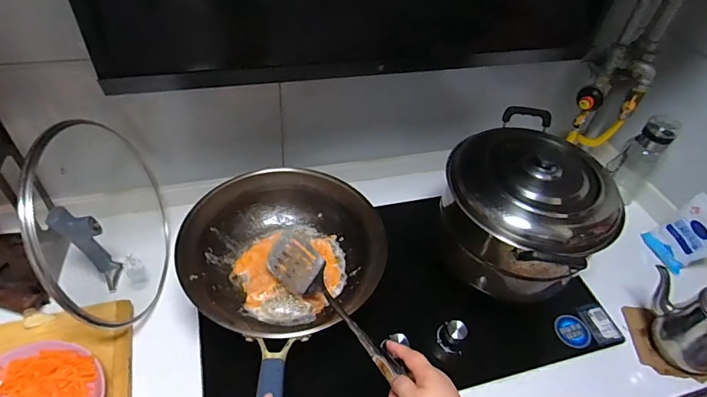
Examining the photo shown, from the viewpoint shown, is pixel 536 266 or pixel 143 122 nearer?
pixel 536 266

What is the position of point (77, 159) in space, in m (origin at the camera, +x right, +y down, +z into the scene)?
(-0.534, -0.076, 0.846)

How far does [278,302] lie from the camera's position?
723 mm

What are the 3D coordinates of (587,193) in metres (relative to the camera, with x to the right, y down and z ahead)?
(0.380, -0.008, 0.706)

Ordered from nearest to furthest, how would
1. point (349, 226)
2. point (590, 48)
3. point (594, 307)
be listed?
point (349, 226) < point (594, 307) < point (590, 48)

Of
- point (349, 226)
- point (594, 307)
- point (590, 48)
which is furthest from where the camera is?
point (590, 48)

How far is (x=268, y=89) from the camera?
1.016m

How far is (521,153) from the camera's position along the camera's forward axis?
73.4 cm

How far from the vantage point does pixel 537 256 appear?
0.603 m

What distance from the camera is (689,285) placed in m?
1.005

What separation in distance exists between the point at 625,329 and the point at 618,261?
261 millimetres

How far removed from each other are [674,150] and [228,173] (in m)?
1.037

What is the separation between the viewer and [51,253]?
77.3 centimetres

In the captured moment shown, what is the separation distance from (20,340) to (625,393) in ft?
3.608

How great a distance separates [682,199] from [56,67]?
1349mm

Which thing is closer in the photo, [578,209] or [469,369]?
[578,209]

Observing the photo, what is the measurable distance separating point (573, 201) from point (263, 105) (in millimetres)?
694

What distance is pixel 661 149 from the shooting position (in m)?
0.999

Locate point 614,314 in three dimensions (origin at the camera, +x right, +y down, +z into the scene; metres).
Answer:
(0.545, 0.243, 0.909)

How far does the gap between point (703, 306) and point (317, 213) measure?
67.6cm

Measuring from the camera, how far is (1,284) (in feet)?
2.461

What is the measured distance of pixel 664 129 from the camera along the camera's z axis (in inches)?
38.30

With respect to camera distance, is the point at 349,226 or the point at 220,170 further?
the point at 220,170
